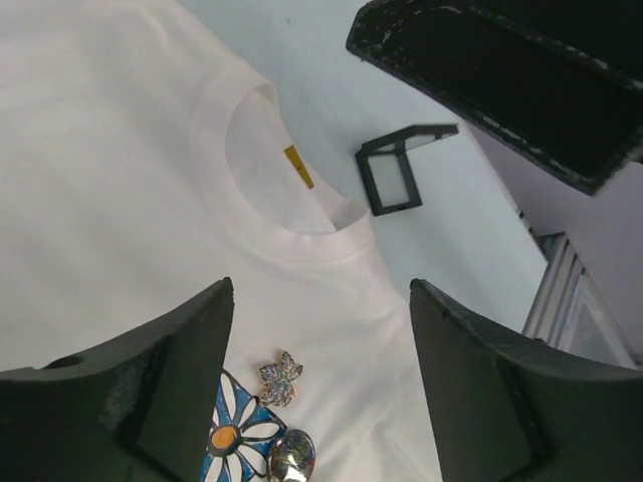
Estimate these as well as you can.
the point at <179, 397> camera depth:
10 centimetres
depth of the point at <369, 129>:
42 centimetres
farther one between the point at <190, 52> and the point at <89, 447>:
The point at <190, 52>
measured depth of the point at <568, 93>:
10 centimetres
